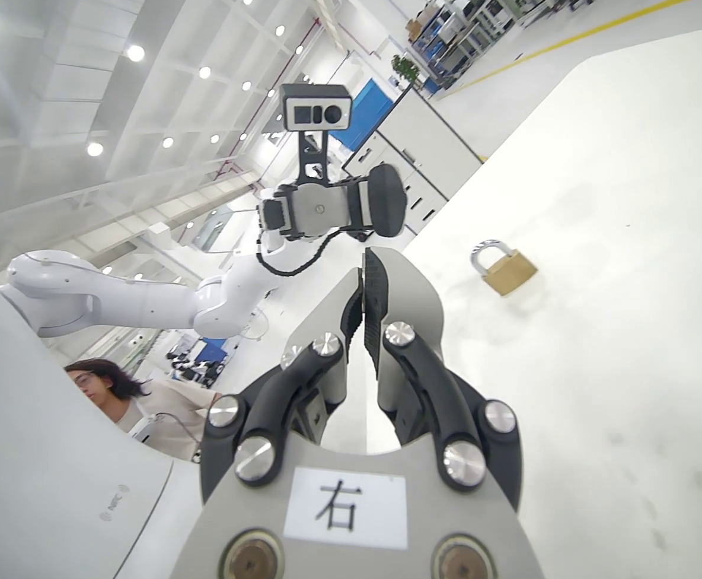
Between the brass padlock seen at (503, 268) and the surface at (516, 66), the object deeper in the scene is the surface at (516, 66).
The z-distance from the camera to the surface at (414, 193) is 2.2 m.
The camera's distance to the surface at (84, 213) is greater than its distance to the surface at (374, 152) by 1.8 m.
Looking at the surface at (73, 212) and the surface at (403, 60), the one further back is the surface at (403, 60).
